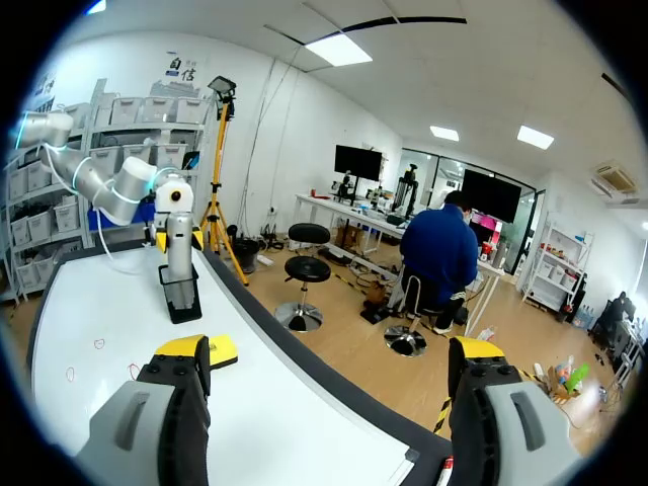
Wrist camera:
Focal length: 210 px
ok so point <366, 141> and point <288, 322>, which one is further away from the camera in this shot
point <366, 141>

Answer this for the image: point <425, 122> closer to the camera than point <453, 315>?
no

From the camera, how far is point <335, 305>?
1.88 metres

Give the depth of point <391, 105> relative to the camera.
3.22 metres

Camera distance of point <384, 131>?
4.49 metres

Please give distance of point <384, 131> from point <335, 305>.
4.41 metres

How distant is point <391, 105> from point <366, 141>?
1.04 metres

